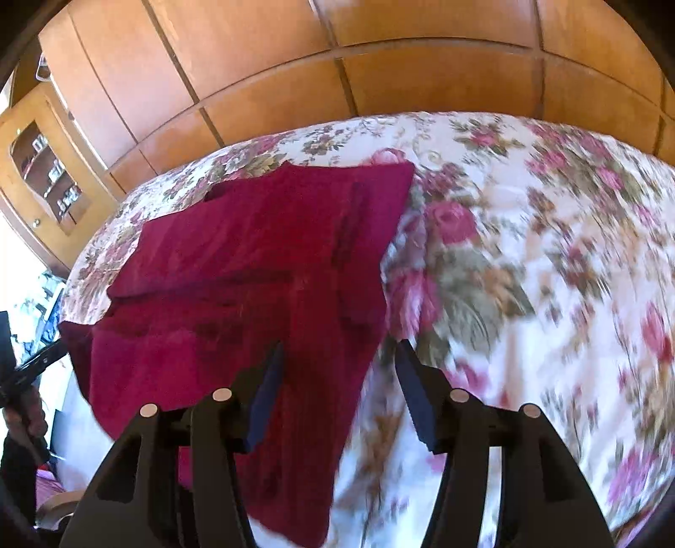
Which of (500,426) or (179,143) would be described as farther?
(179,143)

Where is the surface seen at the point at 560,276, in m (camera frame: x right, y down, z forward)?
(0.179, -0.004, 0.152)

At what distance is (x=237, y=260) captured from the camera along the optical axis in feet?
0.733

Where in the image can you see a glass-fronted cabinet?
(46, 168)

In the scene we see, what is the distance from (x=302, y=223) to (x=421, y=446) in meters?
0.199

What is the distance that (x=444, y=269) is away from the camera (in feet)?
0.609

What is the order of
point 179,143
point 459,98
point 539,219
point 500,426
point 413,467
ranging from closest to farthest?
point 500,426 < point 413,467 < point 539,219 < point 459,98 < point 179,143

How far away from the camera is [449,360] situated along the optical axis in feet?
0.494

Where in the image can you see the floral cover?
(506, 252)

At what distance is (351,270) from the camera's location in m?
0.192

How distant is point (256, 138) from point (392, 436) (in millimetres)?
620

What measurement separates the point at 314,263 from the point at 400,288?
6.7cm

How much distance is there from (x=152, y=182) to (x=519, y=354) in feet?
2.959

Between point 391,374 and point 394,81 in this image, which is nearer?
point 391,374

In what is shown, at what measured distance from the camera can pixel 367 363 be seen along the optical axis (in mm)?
160

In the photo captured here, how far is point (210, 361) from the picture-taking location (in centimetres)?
17.2

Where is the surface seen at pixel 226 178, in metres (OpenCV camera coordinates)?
(-0.197, -0.183, 0.410)

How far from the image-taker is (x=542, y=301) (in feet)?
0.482

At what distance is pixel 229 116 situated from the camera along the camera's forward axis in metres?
0.527
